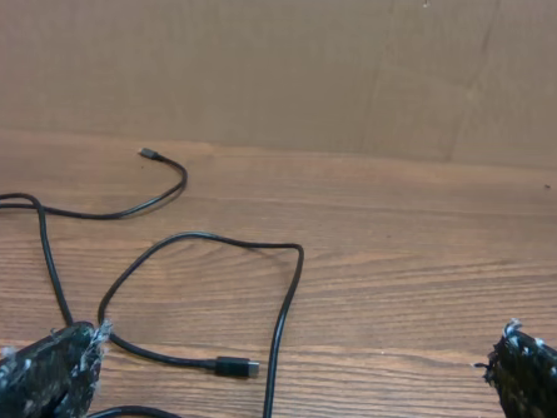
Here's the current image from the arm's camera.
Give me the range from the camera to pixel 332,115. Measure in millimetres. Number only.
598

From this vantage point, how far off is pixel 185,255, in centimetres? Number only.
38.6

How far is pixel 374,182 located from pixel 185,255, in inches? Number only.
11.1

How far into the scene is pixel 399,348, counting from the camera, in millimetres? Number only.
309

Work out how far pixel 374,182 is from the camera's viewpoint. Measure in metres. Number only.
0.549

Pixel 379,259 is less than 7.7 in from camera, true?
no

